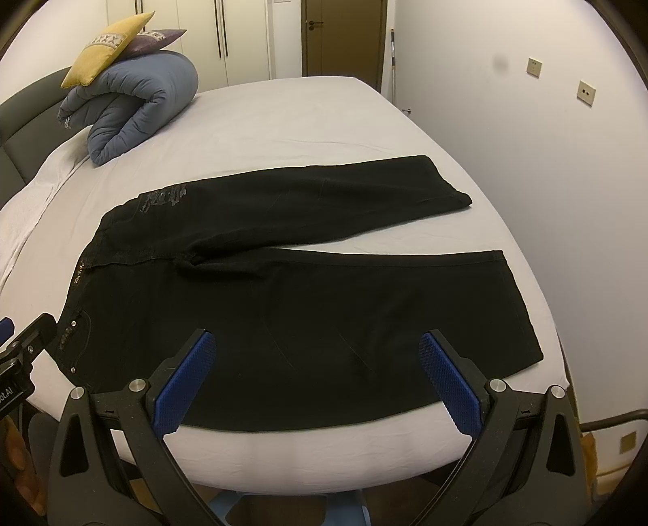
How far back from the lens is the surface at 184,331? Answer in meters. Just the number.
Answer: 0.293
